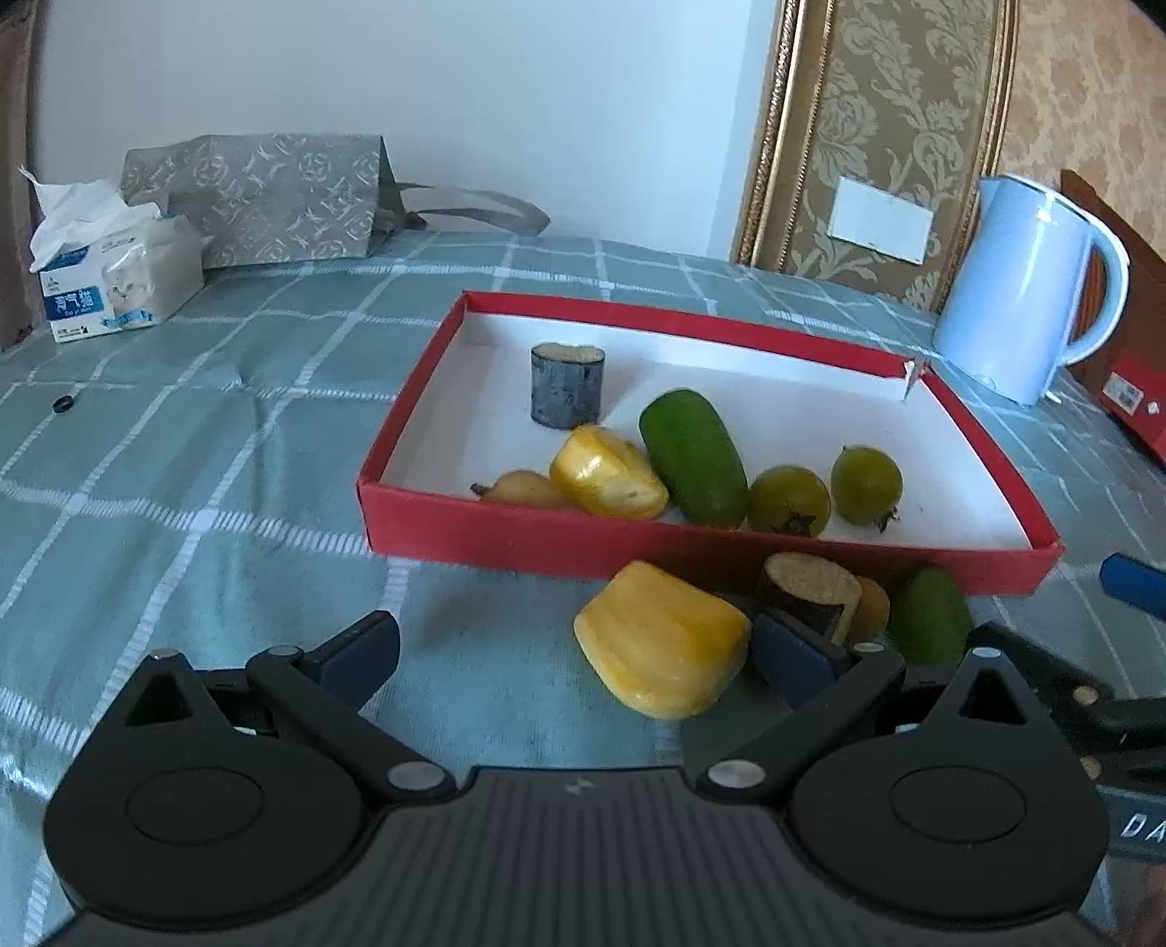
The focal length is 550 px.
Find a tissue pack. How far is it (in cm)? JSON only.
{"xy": [131, 277], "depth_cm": 28.5}
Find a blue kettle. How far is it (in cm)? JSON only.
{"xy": [1010, 314], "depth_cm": 40.5}
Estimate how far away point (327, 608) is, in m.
0.17
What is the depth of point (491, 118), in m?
0.61
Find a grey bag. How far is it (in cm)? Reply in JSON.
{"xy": [264, 199], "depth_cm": 38.6}
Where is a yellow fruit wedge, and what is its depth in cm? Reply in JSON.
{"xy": [665, 645], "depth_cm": 13.5}
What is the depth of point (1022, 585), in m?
0.20
